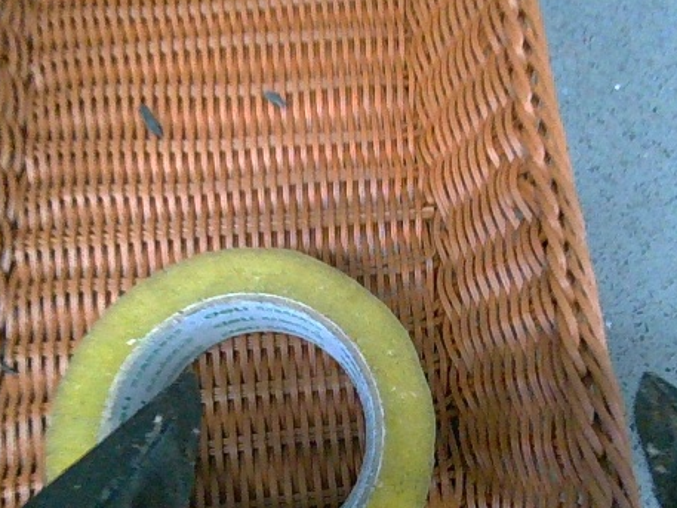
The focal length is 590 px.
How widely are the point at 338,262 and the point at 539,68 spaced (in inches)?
3.93

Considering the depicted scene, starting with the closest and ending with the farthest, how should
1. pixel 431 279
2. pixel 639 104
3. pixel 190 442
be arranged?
pixel 190 442 → pixel 431 279 → pixel 639 104

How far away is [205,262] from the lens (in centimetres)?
17.5

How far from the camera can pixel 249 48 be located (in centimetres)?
25.6

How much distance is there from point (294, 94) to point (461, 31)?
7.3 centimetres

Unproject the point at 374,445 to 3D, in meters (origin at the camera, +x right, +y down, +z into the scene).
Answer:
(0.010, 0.053, 0.163)

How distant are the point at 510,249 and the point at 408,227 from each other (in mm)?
47

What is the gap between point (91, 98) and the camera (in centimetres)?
24.7

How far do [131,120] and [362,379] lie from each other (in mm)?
149

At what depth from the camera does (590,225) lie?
0.813 ft

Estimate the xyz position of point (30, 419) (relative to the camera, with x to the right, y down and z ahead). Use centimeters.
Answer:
(-10.8, 5.8, 20.9)

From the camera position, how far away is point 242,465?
0.207 metres

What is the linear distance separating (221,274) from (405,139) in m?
0.110

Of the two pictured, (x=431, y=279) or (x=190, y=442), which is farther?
(x=431, y=279)

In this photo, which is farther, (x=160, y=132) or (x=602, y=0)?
(x=602, y=0)

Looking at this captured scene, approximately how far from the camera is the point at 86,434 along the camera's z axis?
161mm

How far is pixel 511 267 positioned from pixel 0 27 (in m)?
0.226

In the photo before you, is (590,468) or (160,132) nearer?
(590,468)

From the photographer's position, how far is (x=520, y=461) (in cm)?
18.7

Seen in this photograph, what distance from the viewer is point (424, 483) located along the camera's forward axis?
0.159m

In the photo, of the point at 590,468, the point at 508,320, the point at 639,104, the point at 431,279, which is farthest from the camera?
the point at 639,104

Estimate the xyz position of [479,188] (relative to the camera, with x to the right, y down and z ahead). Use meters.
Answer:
(0.051, -0.024, 0.212)

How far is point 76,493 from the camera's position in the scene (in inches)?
2.76
